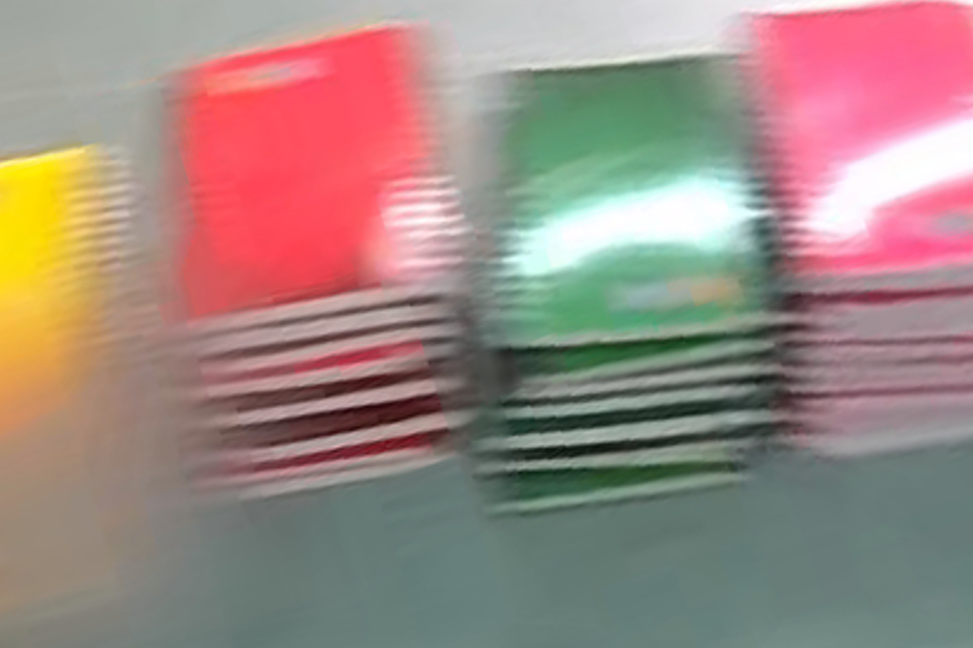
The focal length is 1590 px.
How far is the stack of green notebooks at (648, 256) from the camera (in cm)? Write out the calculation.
Edge pixels: (627, 61), (627, 498)
Real size: about 16.7 cm
Size in pixels = 498 - 61 = 437 px
Distance = focal length * real size / size in pixels = 1590 * 16.7 / 437 = 60.8 cm
